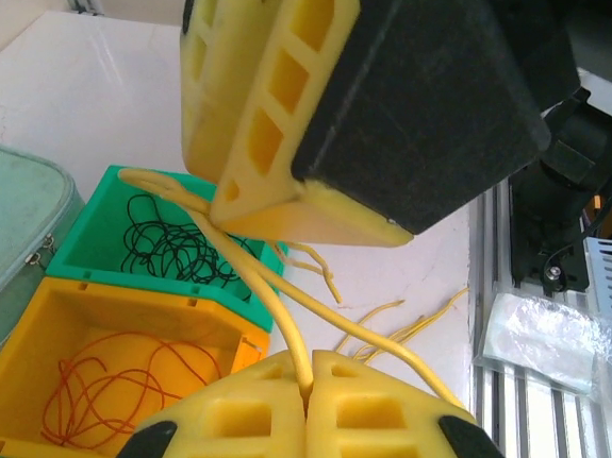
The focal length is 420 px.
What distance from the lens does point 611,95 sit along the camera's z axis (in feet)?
1.09

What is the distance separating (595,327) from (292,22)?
16.94 inches

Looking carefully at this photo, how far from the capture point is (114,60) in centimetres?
61.7

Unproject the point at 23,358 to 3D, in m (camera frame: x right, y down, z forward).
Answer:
(-0.204, 0.094, 0.300)

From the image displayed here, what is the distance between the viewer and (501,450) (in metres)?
0.33

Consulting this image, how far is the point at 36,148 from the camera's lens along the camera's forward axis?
51.1 centimetres

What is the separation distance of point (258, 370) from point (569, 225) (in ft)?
1.48

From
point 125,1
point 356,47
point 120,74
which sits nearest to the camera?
point 356,47

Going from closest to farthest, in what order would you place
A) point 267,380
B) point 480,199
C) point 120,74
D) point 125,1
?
1. point 267,380
2. point 480,199
3. point 120,74
4. point 125,1

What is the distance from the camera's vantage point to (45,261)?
0.34 meters

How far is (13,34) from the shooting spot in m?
0.64

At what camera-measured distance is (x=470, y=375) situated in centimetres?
36.5

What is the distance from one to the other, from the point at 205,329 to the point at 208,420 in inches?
11.18

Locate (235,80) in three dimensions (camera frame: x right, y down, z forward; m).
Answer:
(-0.016, -0.034, 0.094)

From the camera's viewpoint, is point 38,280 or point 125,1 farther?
point 125,1

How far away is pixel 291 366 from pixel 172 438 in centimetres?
2.9

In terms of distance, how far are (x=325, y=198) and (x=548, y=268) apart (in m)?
0.42

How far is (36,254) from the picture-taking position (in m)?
0.33

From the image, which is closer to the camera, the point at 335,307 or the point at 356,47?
the point at 356,47

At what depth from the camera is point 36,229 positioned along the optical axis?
1.107 ft

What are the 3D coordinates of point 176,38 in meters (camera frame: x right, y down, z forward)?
(-0.206, -0.302, 0.651)

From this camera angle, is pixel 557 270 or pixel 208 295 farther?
pixel 557 270

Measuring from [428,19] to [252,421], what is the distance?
6.7cm
